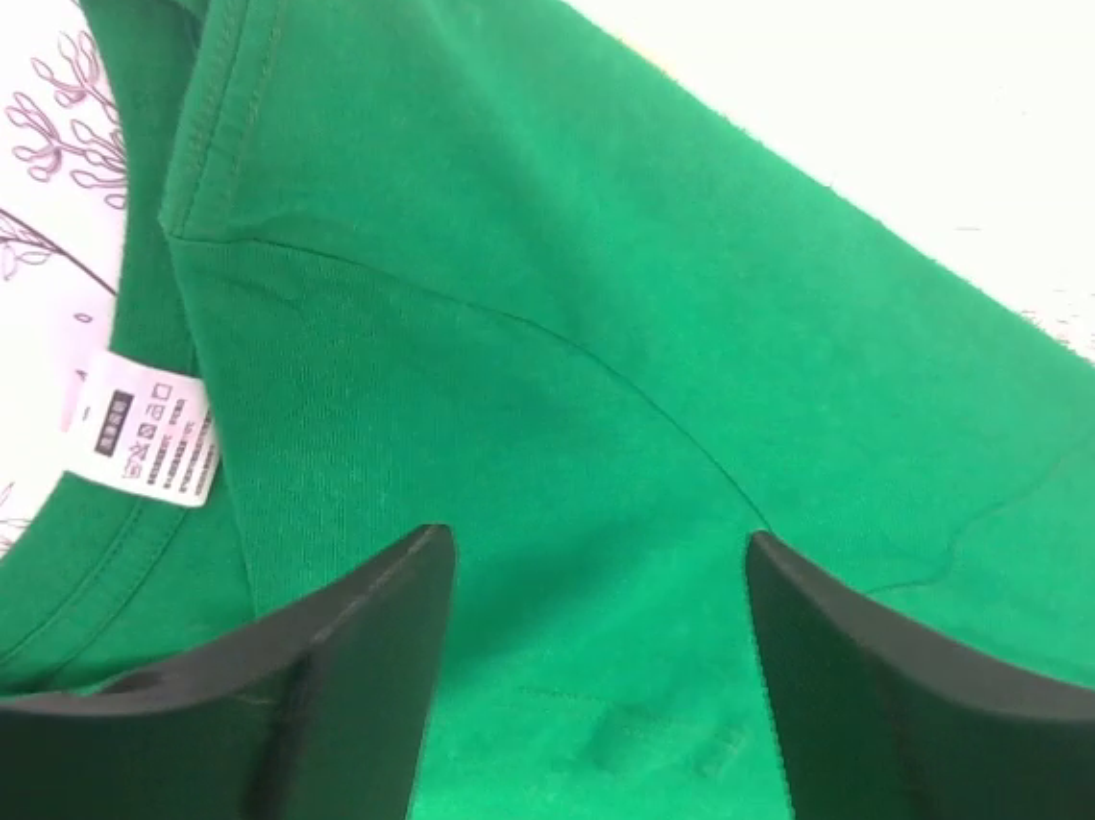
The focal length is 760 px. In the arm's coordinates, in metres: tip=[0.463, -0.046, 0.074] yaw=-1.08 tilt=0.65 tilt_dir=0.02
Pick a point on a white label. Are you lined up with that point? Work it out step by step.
White label: pixel (143, 438)
Spot straight below the gripper: (531, 469)
Gap right in the picture: about -0.086 m
Gap up in the picture: about 0.017 m
Picture right, in the arm's axes = (cos(yaw), sin(yaw)) = (cos(-1.08), sin(-1.08)) = (0.471, -0.882)
Picture up, in the arm's axes = (-sin(yaw), cos(yaw)) = (0.882, 0.471)
Move = gap right * picture right + gap up * picture up = -0.086 * (0.471, -0.882) + 0.017 * (0.882, 0.471) = (-0.026, 0.084) m
Target = tip + move = (0.463, -0.046) + (-0.026, 0.084) = (0.437, 0.038) m
Length of the move = sqrt((-0.026)^2 + 0.084^2) = 0.088 m
Lined up (within 0.02 m)? 0.088 >= 0.02, so no
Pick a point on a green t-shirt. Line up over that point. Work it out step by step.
Green t-shirt: pixel (481, 285)
Spot straight below the gripper: (531, 469)
Gap right in the picture: about -0.011 m
Gap up in the picture: about 0.047 m
Picture right, in the arm's axes = (cos(yaw), sin(yaw)) = (cos(-1.08), sin(-1.08)) = (0.471, -0.882)
Picture up, in the arm's axes = (-sin(yaw), cos(yaw)) = (0.882, 0.471)
Move = gap right * picture right + gap up * picture up = -0.011 * (0.471, -0.882) + 0.047 * (0.882, 0.471) = (0.036, 0.032) m
Target = tip + move = (0.463, -0.046) + (0.036, 0.032) = (0.499, -0.014) m
Length of the move = sqrt(0.036^2 + 0.032^2) = 0.048 m
Lined up to begin with (within 0.02 m)? 0.048 >= 0.02, so no
